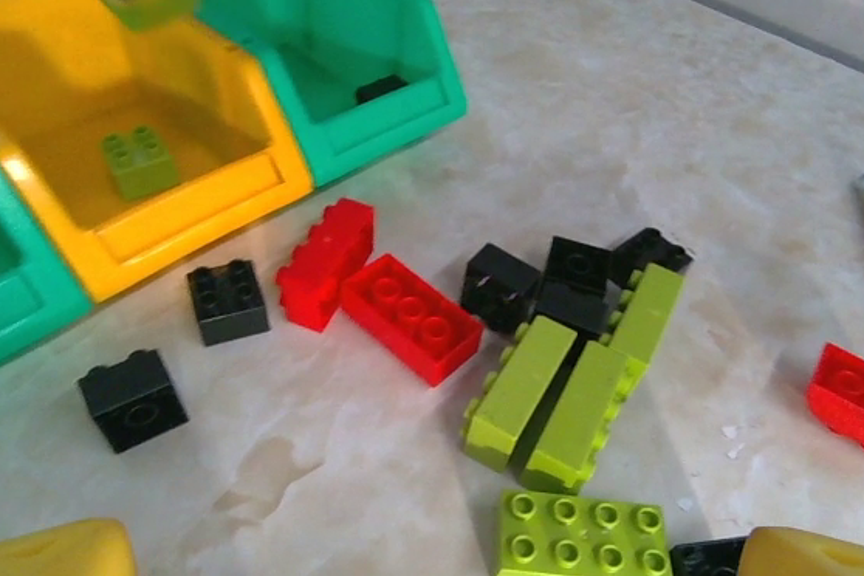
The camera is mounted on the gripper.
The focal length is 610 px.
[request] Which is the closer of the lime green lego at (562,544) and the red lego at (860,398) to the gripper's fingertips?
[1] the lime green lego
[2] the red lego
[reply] [1] the lime green lego
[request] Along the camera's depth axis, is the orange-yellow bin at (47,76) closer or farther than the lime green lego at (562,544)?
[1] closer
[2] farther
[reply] [2] farther
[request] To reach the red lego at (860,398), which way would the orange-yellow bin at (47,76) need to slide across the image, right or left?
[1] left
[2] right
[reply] [2] right
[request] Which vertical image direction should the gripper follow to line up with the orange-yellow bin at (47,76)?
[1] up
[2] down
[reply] [1] up
